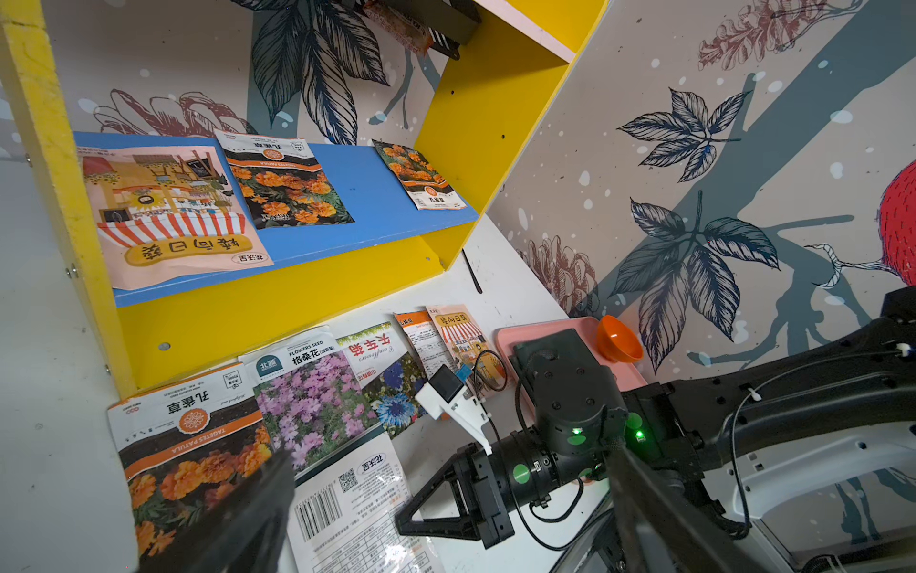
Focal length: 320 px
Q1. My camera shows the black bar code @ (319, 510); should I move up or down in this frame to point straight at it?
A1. Down.

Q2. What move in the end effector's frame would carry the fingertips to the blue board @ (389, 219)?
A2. Left 8.8 cm, down 4.6 cm, forward 37.7 cm.

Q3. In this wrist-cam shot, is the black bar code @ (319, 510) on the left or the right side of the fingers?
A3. Left.

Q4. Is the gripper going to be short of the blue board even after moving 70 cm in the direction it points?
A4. No.

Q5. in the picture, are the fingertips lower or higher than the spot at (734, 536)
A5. Higher.

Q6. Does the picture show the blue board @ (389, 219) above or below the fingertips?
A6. Above.

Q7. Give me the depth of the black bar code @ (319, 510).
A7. 32.2 cm.

